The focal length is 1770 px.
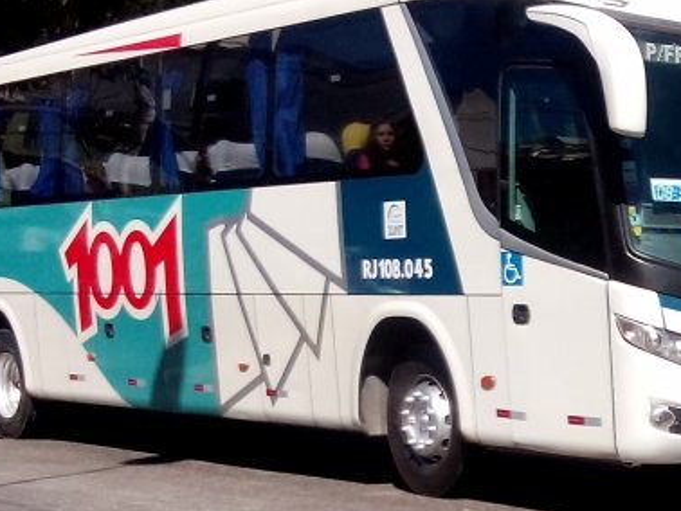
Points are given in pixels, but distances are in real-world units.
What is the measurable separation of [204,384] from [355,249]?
2.40 metres

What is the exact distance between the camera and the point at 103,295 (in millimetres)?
15239

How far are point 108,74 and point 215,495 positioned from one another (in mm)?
4480

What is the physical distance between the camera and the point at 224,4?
13.7 meters

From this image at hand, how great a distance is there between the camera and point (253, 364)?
13488mm

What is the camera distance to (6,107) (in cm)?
1685

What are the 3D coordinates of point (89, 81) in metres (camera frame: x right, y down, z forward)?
(-2.20, -1.52, 15.56)

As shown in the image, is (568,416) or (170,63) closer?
(568,416)

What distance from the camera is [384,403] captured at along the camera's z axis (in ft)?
40.2

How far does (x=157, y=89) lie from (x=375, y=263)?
3318 millimetres

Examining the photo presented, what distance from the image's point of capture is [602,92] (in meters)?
10.3

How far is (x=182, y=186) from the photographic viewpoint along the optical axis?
14096mm

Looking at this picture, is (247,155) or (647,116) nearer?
(647,116)

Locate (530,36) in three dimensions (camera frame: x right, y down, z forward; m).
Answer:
(1.17, -1.34, 10.84)

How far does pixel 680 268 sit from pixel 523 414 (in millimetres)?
1432

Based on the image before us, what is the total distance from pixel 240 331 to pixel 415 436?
2188 millimetres

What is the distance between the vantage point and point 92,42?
15.6 meters

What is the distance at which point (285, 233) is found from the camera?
1294 cm

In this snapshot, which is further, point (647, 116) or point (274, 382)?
point (274, 382)

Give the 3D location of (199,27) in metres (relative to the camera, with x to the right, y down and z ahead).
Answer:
(-1.11, -1.80, 13.97)

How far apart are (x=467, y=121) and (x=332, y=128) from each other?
1485mm
